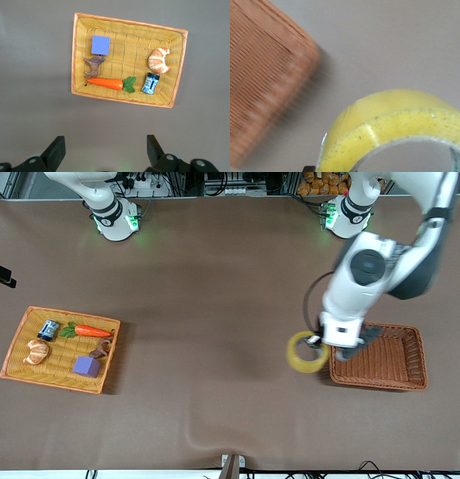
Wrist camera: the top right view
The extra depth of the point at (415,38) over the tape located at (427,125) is 30.4 centimeters.
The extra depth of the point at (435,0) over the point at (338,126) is 27.2 centimeters.
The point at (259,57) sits 40.9 centimeters from the camera.
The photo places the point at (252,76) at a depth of 40.9 centimeters.
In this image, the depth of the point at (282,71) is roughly 40.9 centimeters.
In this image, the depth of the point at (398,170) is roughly 42.1 centimeters.
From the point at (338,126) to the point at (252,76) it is 30.2 centimeters.
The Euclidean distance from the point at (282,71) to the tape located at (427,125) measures 32.7 centimeters.
